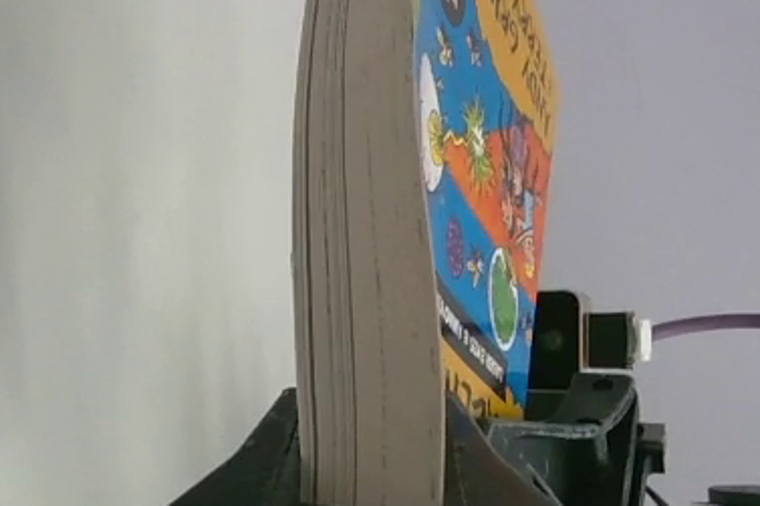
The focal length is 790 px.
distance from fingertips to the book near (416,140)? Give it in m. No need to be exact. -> 0.06
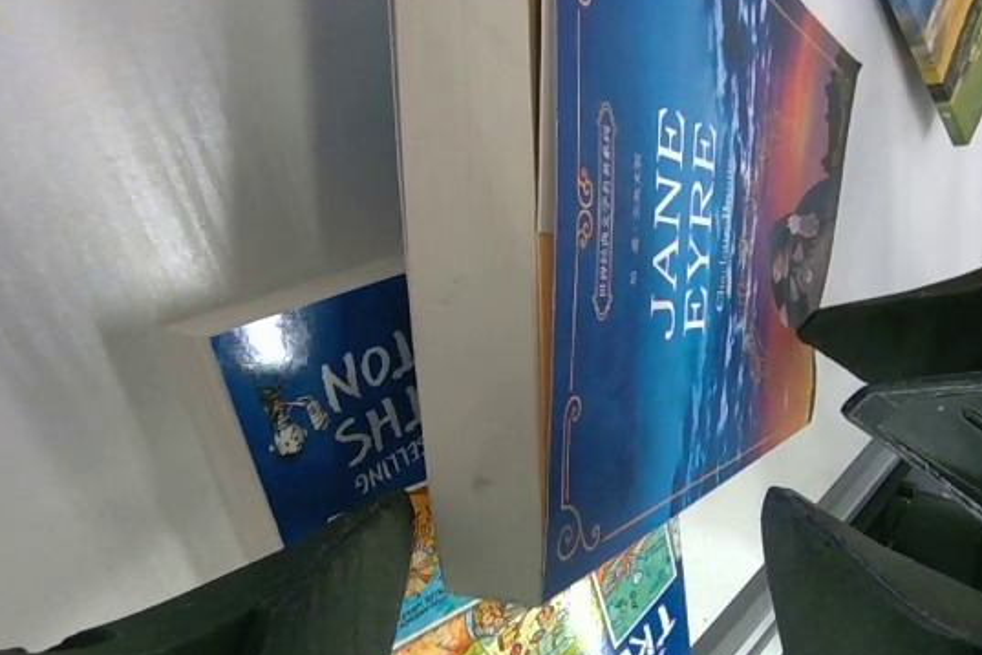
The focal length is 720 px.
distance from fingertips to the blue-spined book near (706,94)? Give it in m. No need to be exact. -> 0.10
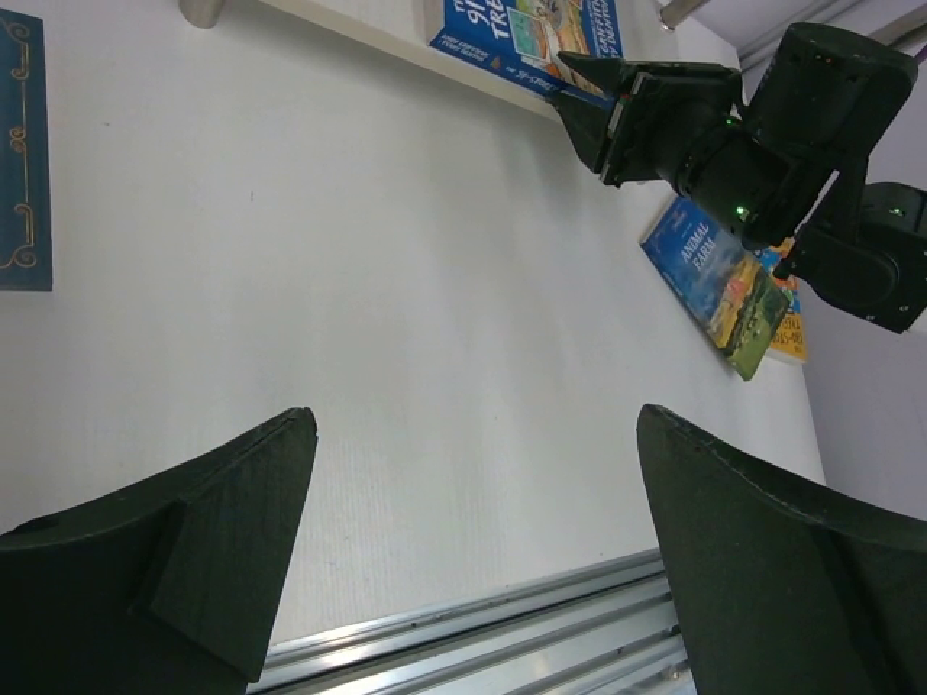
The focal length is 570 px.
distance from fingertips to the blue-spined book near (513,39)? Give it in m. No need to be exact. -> 0.37
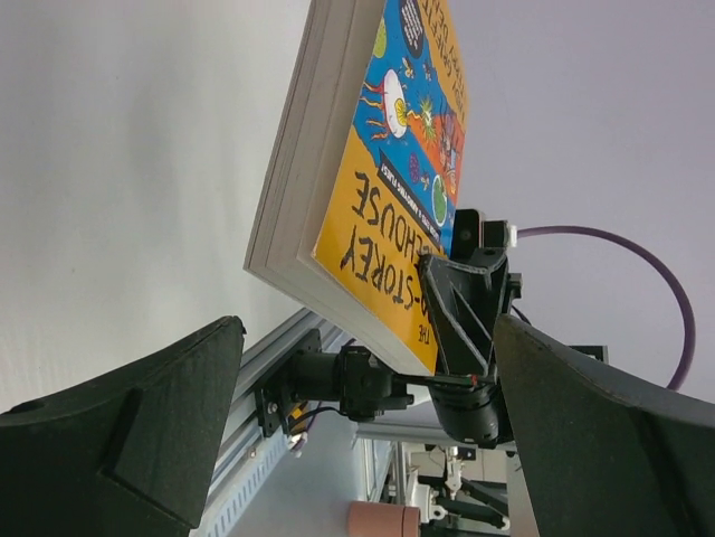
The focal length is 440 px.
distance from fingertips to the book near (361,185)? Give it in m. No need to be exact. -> 0.05
